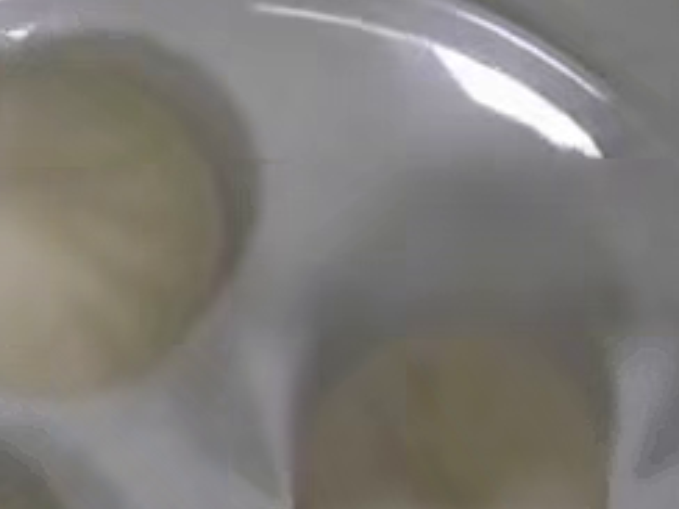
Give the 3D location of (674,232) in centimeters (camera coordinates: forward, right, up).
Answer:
(23.9, 9.0, 0.6)

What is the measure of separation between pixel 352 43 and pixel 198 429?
10.8 centimetres

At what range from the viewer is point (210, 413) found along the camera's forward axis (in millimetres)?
243

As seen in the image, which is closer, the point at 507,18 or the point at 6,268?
the point at 6,268

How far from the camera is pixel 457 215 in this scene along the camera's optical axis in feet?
0.808

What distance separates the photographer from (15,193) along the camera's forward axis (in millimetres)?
239

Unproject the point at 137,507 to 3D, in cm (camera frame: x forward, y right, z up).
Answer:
(24.0, -5.3, -6.7)

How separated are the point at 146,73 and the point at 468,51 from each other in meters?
0.082

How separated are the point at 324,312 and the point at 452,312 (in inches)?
1.36

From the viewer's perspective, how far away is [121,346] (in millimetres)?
240

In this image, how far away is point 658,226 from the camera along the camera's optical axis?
239mm

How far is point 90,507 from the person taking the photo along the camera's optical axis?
240 millimetres

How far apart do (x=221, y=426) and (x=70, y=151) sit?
3.16 inches

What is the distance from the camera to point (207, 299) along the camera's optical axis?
0.801 ft

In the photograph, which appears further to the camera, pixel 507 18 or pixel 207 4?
pixel 507 18

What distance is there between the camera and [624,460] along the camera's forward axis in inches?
9.50

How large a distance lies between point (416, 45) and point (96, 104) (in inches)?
3.23

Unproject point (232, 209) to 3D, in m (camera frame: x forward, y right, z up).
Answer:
(0.245, -0.028, 0.011)

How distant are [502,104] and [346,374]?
0.082 m

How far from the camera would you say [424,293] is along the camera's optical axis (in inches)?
9.69
